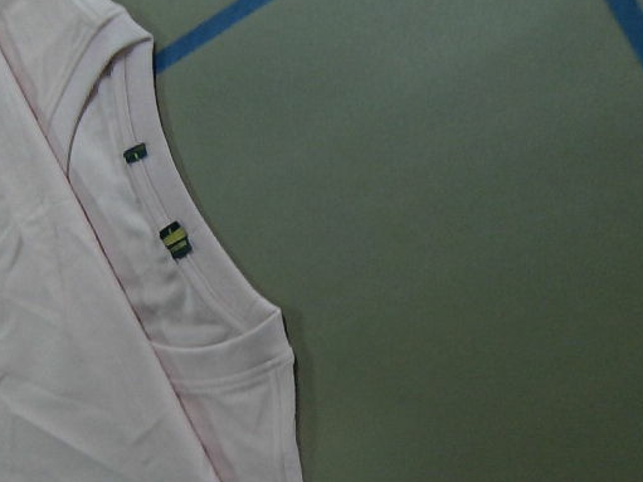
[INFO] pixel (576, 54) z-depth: 9 inches.
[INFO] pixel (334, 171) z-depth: 11 inches.
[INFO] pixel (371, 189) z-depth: 10 inches.
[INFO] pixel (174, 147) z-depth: 12 inches.
